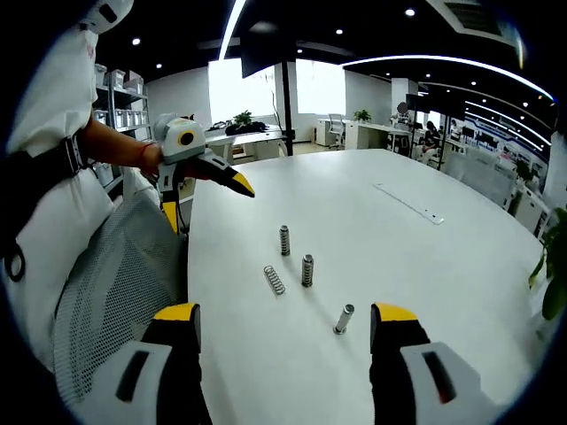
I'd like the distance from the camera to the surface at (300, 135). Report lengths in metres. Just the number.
4.84
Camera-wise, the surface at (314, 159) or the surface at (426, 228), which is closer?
surface at (426, 228)
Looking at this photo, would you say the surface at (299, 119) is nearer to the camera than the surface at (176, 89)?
nope
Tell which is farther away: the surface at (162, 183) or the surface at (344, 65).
surface at (344, 65)
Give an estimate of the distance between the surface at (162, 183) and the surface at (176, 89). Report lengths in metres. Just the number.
4.85
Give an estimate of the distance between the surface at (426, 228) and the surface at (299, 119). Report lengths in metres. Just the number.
5.07
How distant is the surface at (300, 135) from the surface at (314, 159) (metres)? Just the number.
4.50
